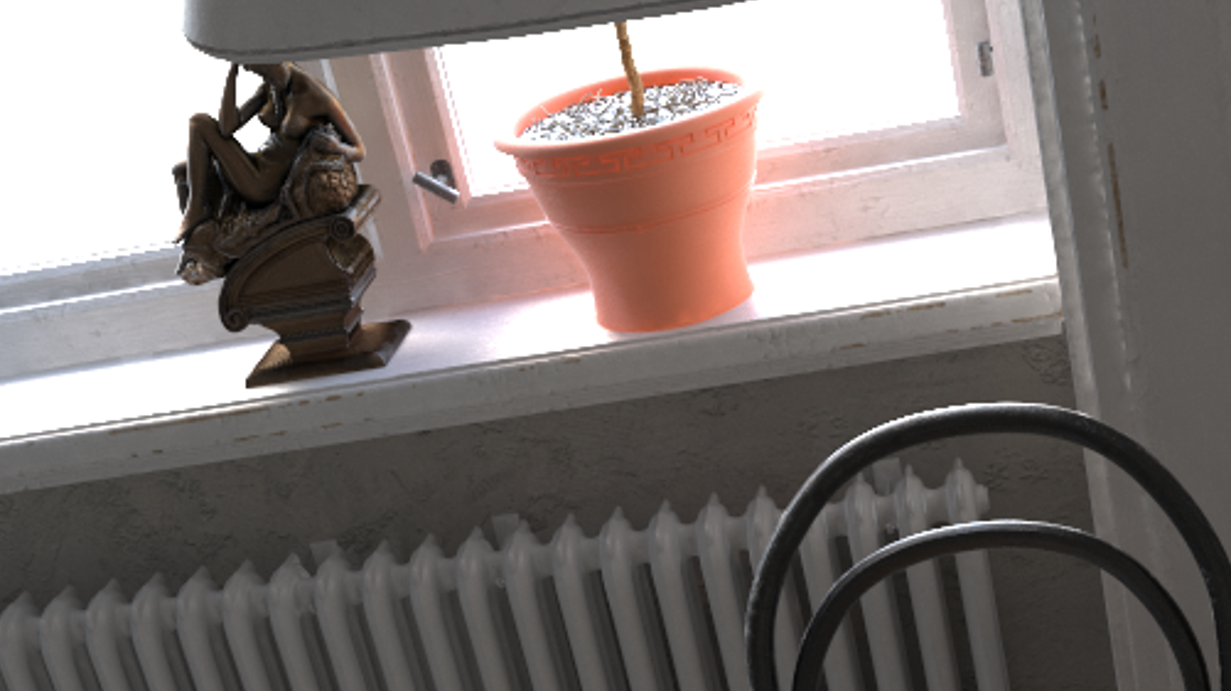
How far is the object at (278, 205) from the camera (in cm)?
214.6
